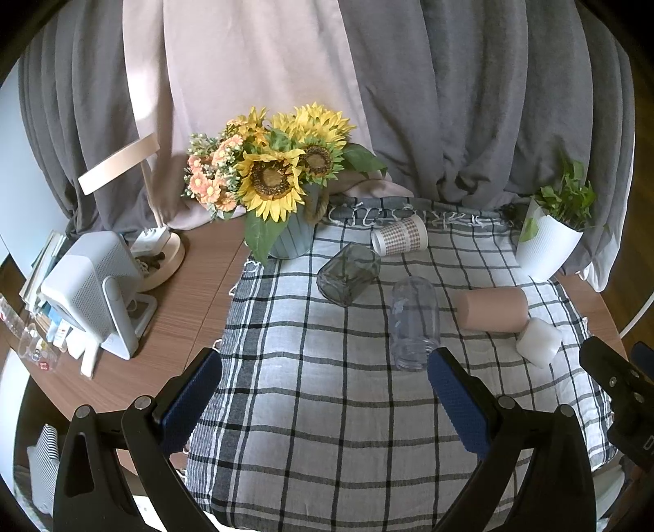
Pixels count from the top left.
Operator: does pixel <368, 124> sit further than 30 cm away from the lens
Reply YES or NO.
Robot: YES.
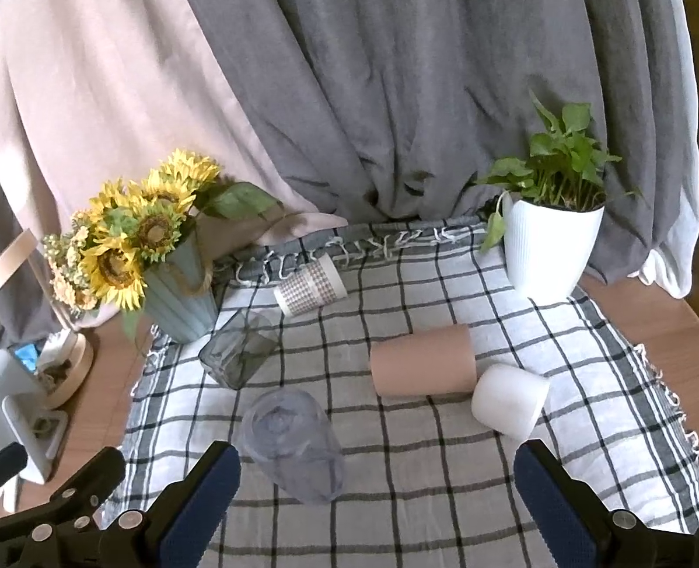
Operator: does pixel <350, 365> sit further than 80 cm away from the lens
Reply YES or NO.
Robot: NO.
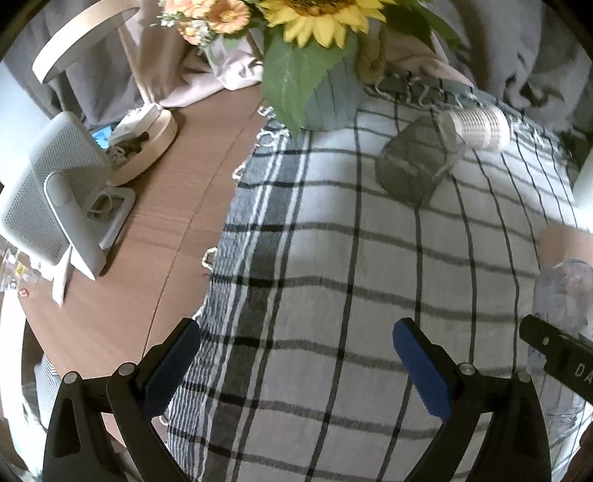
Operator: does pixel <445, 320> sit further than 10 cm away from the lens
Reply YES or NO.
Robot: YES.
